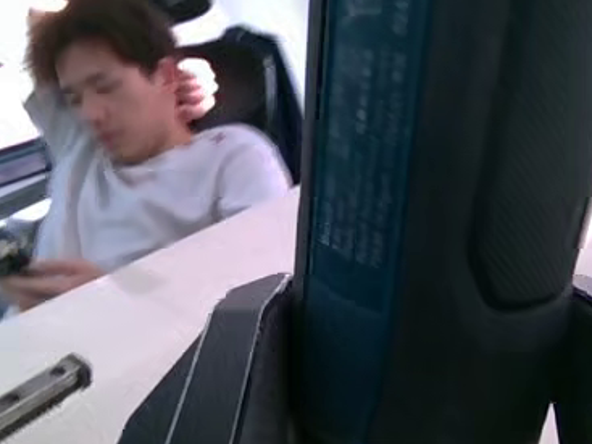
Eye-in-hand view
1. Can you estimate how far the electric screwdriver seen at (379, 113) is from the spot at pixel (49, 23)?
~1.103 meters
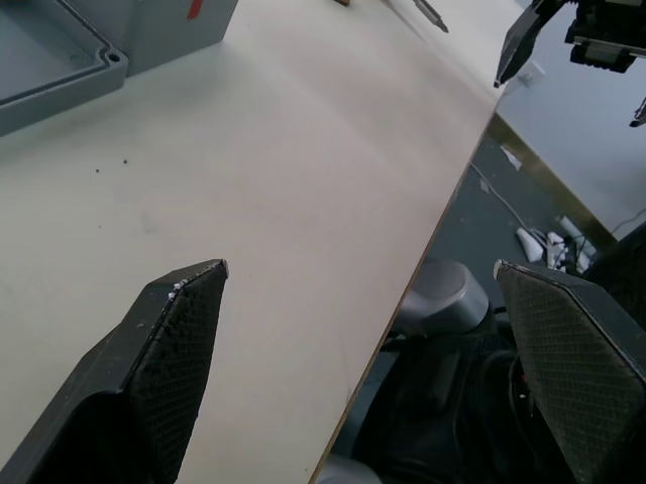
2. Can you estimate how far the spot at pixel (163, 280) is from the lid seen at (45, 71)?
~0.158 meters
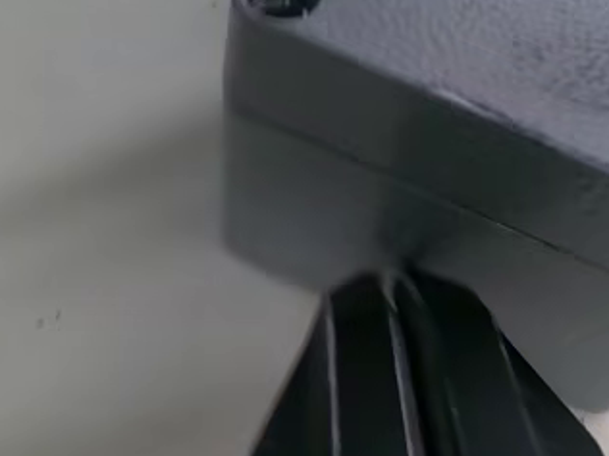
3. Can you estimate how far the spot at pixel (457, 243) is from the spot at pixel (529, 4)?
~0.027 meters
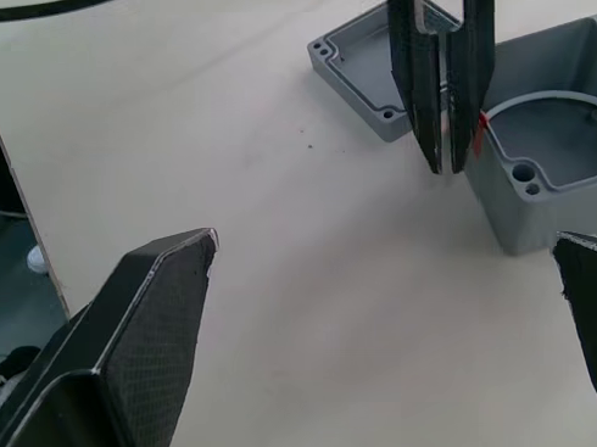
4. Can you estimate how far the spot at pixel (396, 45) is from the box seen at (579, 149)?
~0.099 meters
